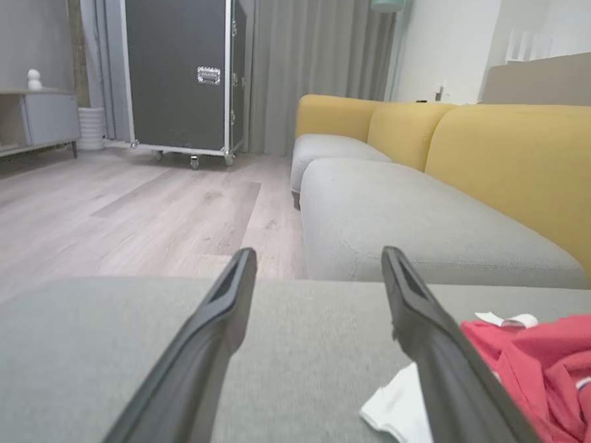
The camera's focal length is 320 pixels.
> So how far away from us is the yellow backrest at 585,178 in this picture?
71 cm.
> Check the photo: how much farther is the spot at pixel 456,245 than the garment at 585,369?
43 cm.
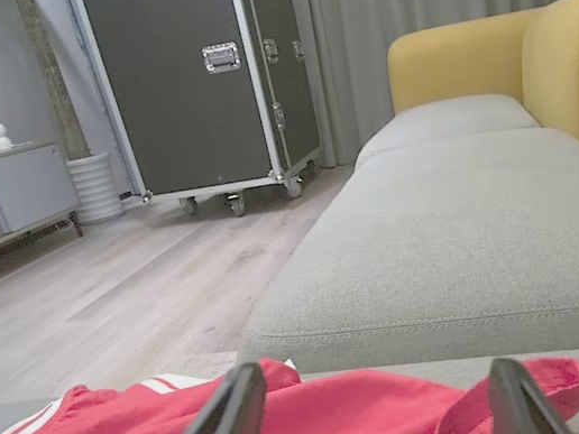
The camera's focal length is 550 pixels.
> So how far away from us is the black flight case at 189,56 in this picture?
262 cm.
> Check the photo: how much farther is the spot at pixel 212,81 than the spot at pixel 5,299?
40 cm.
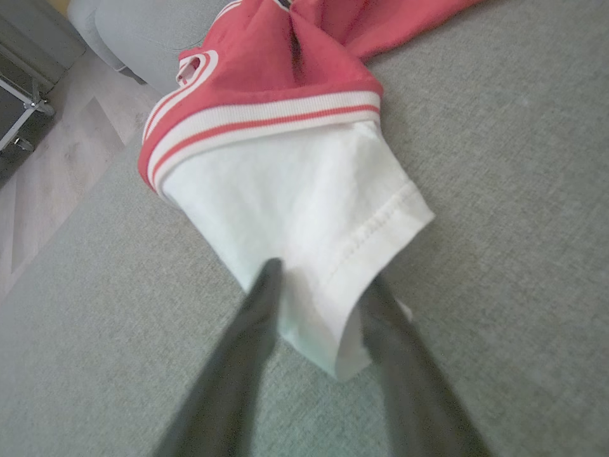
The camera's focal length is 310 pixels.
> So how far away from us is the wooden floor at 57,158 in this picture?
166 cm.
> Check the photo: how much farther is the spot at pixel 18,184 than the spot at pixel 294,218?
171 cm.
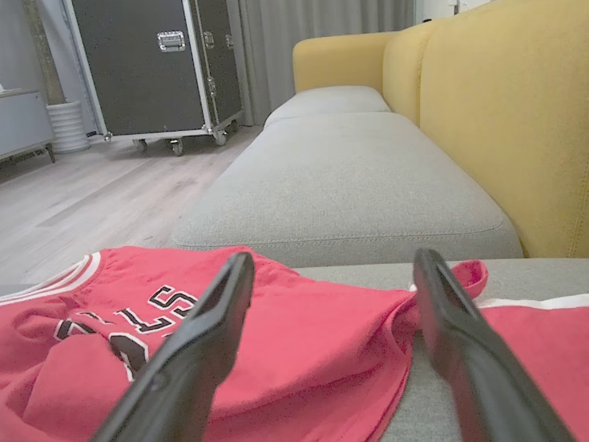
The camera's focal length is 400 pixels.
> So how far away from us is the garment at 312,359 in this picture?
24 cm.
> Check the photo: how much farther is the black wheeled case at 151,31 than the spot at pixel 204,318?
230 cm.
